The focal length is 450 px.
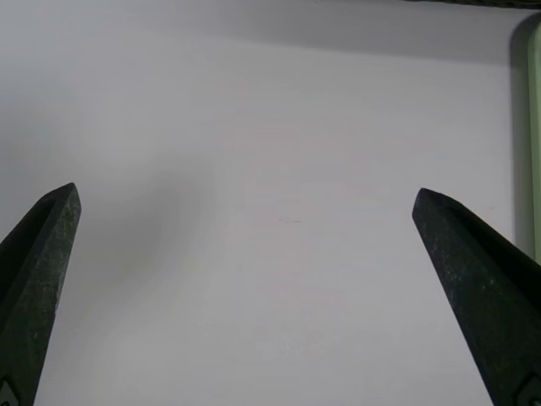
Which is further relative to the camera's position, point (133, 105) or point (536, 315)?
point (133, 105)

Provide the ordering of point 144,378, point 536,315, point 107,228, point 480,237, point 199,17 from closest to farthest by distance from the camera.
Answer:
1. point 536,315
2. point 480,237
3. point 144,378
4. point 107,228
5. point 199,17

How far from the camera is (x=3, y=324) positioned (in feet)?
0.224

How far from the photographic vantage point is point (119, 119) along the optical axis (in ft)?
1.005

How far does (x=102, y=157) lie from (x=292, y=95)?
0.457ft

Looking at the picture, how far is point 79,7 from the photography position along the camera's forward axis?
1.078 feet

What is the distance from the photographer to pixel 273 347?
0.900 feet

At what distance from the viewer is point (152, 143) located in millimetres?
304

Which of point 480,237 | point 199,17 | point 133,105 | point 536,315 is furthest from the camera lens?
point 199,17

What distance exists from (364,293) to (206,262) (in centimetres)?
10.1

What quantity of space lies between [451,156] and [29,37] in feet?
1.030

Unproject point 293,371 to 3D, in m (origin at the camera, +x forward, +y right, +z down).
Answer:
(0.272, 0.013, 0.101)

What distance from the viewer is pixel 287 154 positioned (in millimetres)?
310

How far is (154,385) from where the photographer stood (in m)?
0.261

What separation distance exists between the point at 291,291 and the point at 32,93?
229mm

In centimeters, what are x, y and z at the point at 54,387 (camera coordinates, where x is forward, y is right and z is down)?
(25.5, -13.1, 11.2)

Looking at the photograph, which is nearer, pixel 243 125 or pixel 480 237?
pixel 480 237

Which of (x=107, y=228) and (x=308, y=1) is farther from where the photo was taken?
(x=308, y=1)

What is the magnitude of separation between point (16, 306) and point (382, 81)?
11.94 inches

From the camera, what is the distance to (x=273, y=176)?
304mm

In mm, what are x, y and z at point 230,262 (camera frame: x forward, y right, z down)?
(286, -27, 38)

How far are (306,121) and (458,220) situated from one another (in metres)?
0.216

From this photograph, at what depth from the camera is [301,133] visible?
31.5cm
